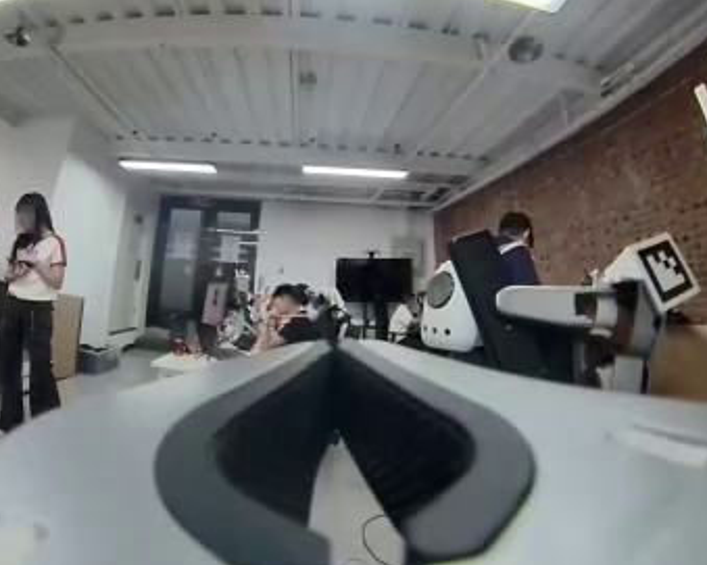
**Question:** Relative to the camera, is the spot at x=220, y=194 nearer than the spot at x=597, y=11? True or false?
**Answer:** false

**Question:** In this picture, how far from the camera is the spot at x=92, y=182 in feet?
**Answer:** It's roughly 9.6 ft from the lens.

**Question:** The spot at x=578, y=263 and the spot at x=401, y=240: which of them is farther from the lens?
**Answer:** Looks like the spot at x=401, y=240.

**Question:** Given the spot at x=242, y=84 and the spot at x=90, y=361, return the one closer to the camera.
**Answer:** It's the spot at x=242, y=84.

**Question:** Estimate, in the real 3D scene, the distance from the spot at x=92, y=182 to the spot at x=578, y=263. Use feet.
**Answer:** Best guess: 17.1 ft.

